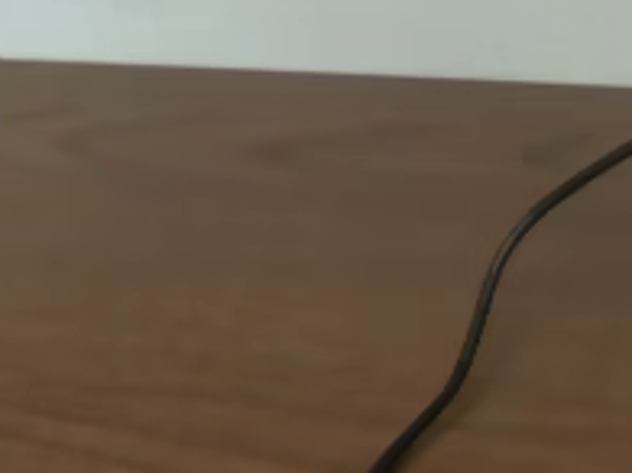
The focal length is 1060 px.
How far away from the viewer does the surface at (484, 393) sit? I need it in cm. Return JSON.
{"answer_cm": 37.5}
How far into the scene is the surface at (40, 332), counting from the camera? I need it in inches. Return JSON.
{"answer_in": 16.2}
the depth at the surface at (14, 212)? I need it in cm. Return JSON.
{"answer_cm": 49.1}
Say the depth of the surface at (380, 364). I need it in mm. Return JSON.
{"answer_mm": 390}
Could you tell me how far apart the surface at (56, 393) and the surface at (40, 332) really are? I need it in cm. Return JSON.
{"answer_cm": 4.0}
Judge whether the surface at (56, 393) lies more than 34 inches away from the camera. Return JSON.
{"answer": false}
